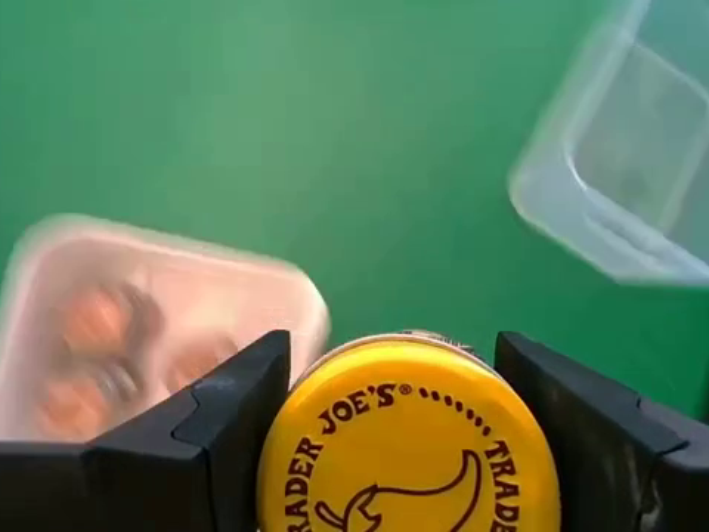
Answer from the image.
Q: Give the depth of the point at (705,282) relative to the camera. Roughly is fine. Answer in a sentence.
A: The depth of the point at (705,282) is 37 centimetres.
Q: closest to cam between the point at (486,315) and the small yellow-lidded cylindrical spice jar at (405,442)? Answer in a sentence.
A: Depth-wise, of the point at (486,315) and the small yellow-lidded cylindrical spice jar at (405,442), the nearer is the small yellow-lidded cylindrical spice jar at (405,442).
Q: please estimate depth for the point at (79,98)
Roughly is fine. Answer in a sentence.
A: From the lens, the point at (79,98) is about 29 centimetres away.
Q: How far is the point at (337,359) from where the picture was taken? Roughly is fine. Answer in a sentence.
A: From the lens, the point at (337,359) is about 8 centimetres away.
Q: Measure the point at (33,294) to the small yellow-lidded cylindrical spice jar at (405,442), straight line. Roughly is fine. Answer in a sentence.
A: The straight-line distance between the point at (33,294) and the small yellow-lidded cylindrical spice jar at (405,442) is 28 centimetres.
